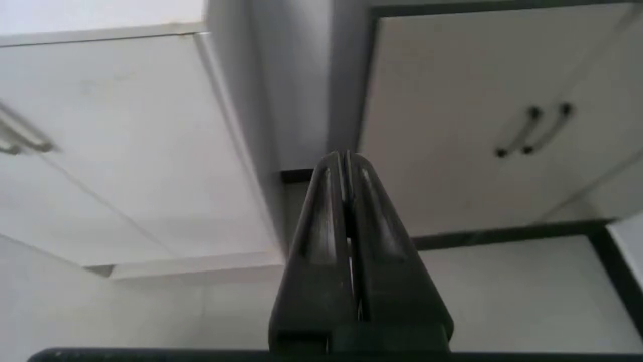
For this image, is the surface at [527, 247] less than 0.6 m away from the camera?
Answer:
no
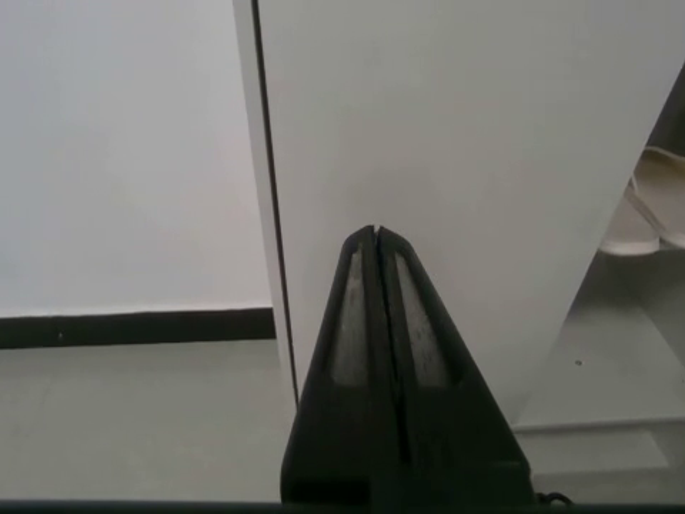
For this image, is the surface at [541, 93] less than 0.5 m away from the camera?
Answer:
yes
